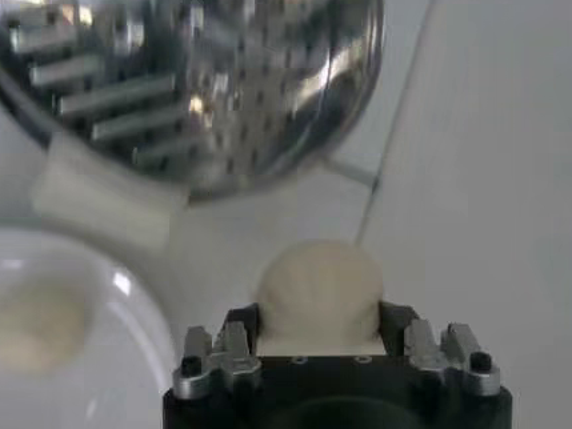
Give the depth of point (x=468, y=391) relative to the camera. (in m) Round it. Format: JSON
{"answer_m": 0.15}
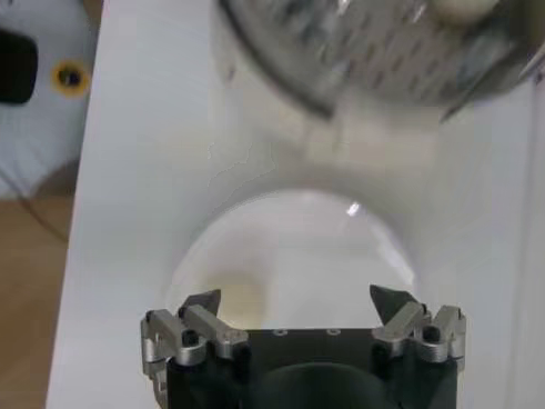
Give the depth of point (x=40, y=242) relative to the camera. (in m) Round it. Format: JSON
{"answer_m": 1.16}
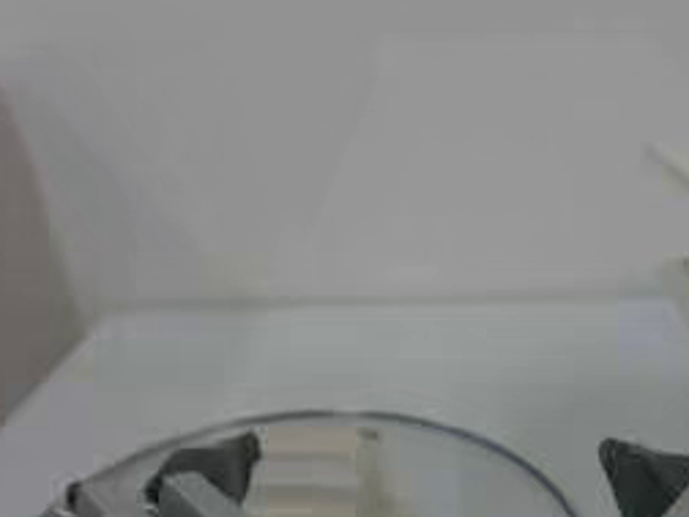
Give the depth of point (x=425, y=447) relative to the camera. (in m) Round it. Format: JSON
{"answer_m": 0.52}
